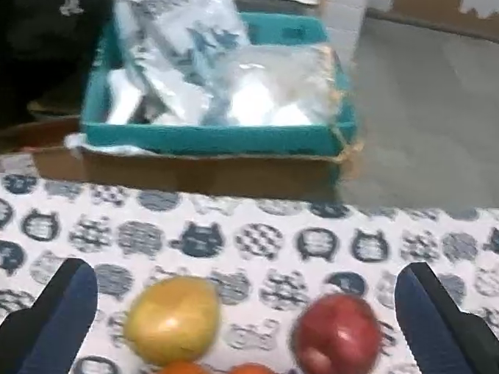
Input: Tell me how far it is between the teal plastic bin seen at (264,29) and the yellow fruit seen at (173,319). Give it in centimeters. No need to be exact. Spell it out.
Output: Fifty-six centimetres
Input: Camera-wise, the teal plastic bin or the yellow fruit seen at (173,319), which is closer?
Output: The yellow fruit
